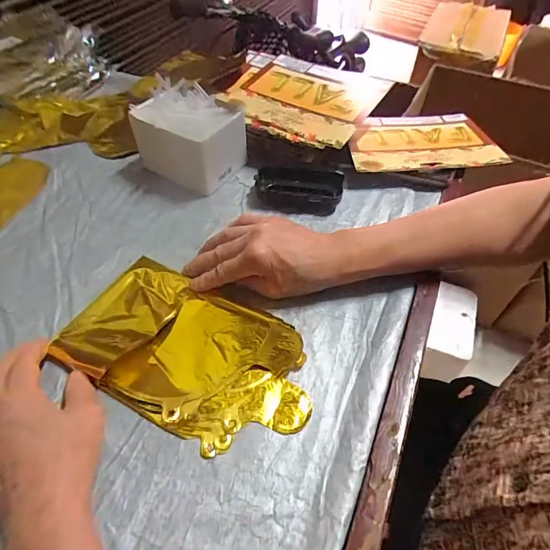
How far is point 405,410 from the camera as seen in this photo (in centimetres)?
30.4

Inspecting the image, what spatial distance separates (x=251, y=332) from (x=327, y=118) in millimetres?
309

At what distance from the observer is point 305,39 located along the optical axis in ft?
4.163

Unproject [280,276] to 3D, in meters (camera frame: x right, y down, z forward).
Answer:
(0.006, 0.001, 0.356)

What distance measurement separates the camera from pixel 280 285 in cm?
36.1

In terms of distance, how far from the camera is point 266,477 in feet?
0.939

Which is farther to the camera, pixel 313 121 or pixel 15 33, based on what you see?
pixel 15 33

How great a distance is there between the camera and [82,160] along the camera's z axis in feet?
1.760

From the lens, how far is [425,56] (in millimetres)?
1237

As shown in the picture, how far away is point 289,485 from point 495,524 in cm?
13.3

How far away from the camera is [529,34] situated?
4.271 ft

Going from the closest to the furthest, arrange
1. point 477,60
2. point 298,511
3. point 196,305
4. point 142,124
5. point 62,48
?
point 298,511
point 196,305
point 142,124
point 62,48
point 477,60

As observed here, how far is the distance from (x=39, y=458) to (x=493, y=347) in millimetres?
1193

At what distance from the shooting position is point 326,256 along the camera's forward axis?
360 mm

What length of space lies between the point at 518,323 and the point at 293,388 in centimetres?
103.8

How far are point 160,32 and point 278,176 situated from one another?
3.038ft

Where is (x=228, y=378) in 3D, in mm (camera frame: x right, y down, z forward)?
(-40, 90, 334)

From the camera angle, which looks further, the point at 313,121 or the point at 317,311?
the point at 313,121

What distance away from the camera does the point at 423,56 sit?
123.6cm

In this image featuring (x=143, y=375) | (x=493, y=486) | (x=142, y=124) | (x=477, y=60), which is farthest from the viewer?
(x=477, y=60)

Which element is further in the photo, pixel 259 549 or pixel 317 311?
pixel 317 311

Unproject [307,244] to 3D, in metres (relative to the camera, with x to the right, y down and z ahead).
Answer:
(0.031, -0.029, 0.363)

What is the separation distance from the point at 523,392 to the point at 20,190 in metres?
0.593
